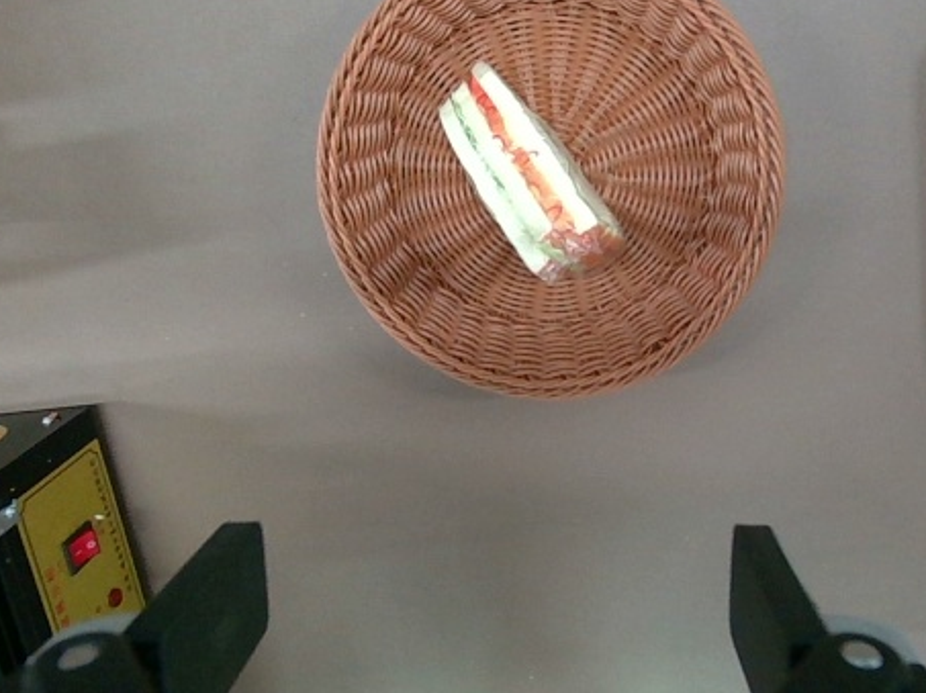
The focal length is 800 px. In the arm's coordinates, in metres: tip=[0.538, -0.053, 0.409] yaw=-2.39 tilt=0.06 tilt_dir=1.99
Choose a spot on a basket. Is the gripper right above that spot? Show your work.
Basket: pixel (606, 37)
Spot straight below the gripper: (548, 265)
Error right in the picture ≈ 0.035 m
Error up in the picture ≈ 0.127 m
Picture right, in the arm's axes = (cos(yaw), sin(yaw)) = (cos(-2.39), sin(-2.39)) = (-0.731, -0.683)
Picture up, in the arm's axes = (-sin(yaw), cos(yaw)) = (0.683, -0.731)
Move = error right · picture right + error up · picture up = 0.035 · (-0.731, -0.683) + 0.127 · (0.683, -0.731) = (0.061, -0.117) m
Target = tip + move = (0.538, -0.053) + (0.061, -0.117) = (0.599, -0.170) m
Distance to move = √(0.061² + (-0.117)²) = 0.132 m
Lined up (within 0.02 m)? 0.132 ≥ 0.02, so no
